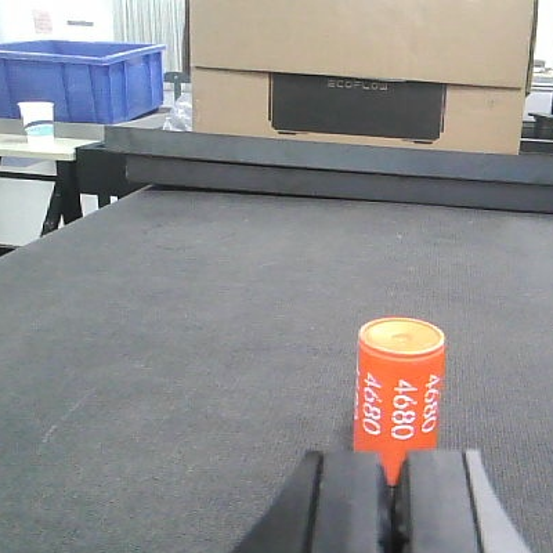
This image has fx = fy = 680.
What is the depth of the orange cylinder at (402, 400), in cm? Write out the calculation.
True size ~ 4.4 cm
Opposite edges: (356, 398), (439, 403)
Apparent size = sqrt((439 - 356)**2 + (403 - 398)**2) = 83 px
Distance from the camera = focal length * true size / apparent size = 680 * 4.4 / 83 = 36.0 cm
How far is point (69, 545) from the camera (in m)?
0.32
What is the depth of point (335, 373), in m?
0.48
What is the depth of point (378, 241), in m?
0.79
